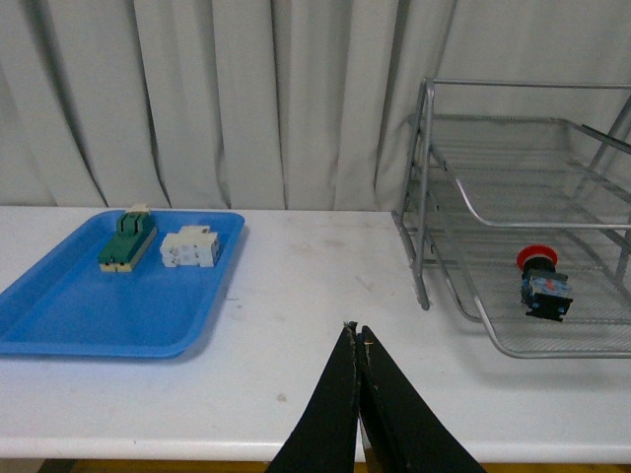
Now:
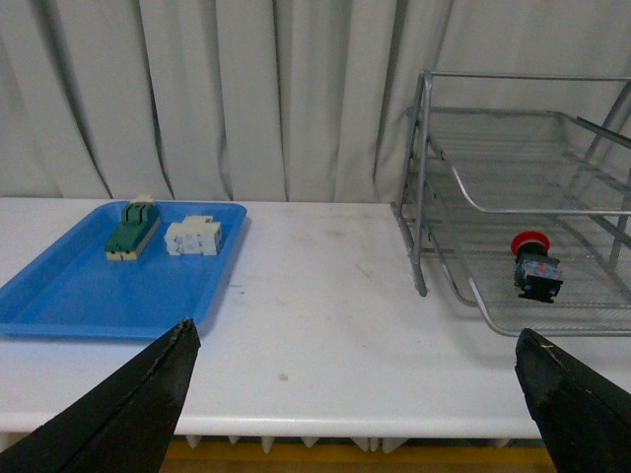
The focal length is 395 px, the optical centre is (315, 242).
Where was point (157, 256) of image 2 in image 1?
[152, 268]
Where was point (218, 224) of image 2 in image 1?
[215, 234]
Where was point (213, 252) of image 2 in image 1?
[210, 264]
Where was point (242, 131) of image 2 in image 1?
[239, 139]
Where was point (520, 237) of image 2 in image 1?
[526, 252]
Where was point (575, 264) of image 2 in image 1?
[583, 276]
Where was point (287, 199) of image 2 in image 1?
[286, 207]
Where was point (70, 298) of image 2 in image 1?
[62, 312]
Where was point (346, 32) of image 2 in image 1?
[346, 38]
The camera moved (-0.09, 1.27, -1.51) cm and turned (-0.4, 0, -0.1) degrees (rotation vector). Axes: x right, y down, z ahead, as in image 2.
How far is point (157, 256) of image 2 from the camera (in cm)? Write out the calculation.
In image 1: (152, 268)
Lens distortion: small
With the camera's turn undone = (152, 268) rotated by (0.4, 0, 0.1) degrees = (152, 265)
Shift in y = 265 - 256 = 9 px, too small to triangulate
Estimated depth ≈ 60.3 cm
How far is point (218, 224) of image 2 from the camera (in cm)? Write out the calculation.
In image 1: (215, 234)
Lens distortion: small
With the camera's turn undone = (215, 234) rotated by (0.4, 0, 0.1) degrees = (215, 231)
Shift in y = 231 - 224 = 7 px, too small to triangulate
Estimated depth ≈ 61.4 cm
